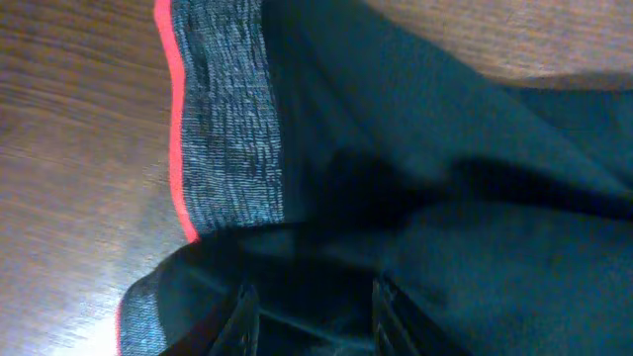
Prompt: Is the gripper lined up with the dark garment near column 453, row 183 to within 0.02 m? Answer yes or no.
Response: no

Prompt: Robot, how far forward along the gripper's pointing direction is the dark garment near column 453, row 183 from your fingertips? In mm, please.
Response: Close to 39 mm.

